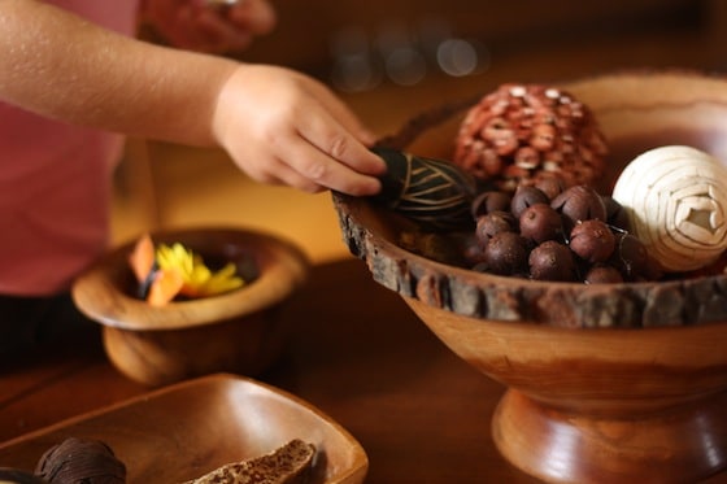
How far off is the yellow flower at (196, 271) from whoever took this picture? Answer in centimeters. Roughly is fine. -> 110 centimeters.
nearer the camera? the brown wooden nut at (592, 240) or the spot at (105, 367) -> The brown wooden nut at (592, 240).
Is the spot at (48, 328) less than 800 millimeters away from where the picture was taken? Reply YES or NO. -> NO.
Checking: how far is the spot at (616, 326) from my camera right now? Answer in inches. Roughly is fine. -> 33 inches.
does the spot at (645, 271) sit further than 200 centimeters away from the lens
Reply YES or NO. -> NO.
